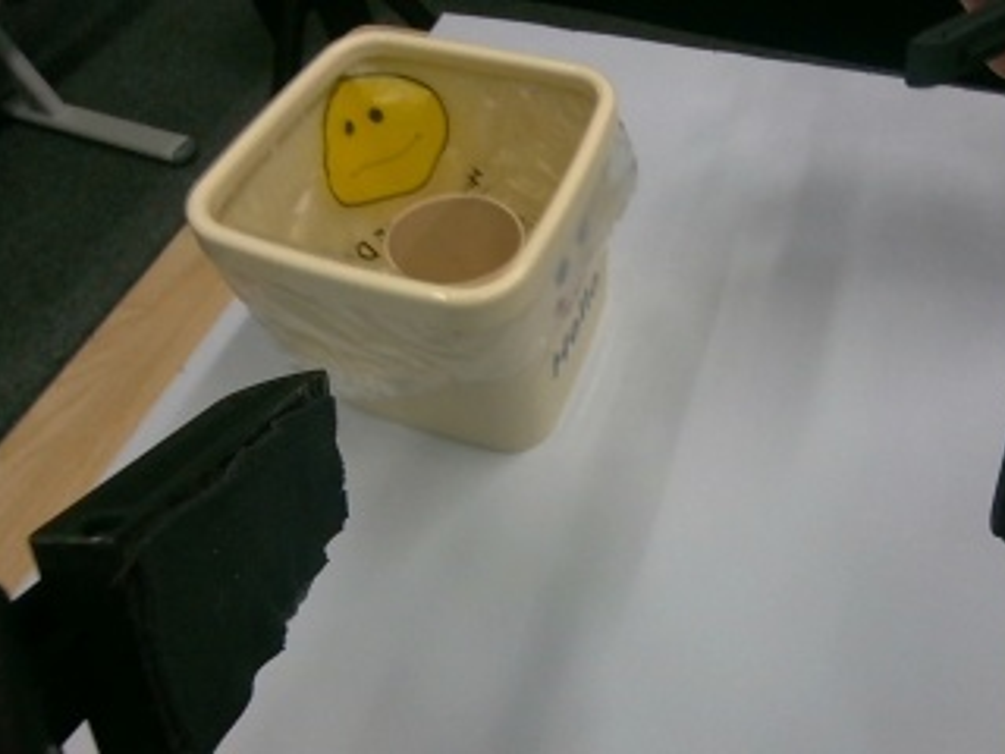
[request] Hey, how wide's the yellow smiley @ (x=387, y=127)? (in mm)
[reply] 64 mm.
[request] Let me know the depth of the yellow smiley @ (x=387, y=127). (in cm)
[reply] 37.4 cm.
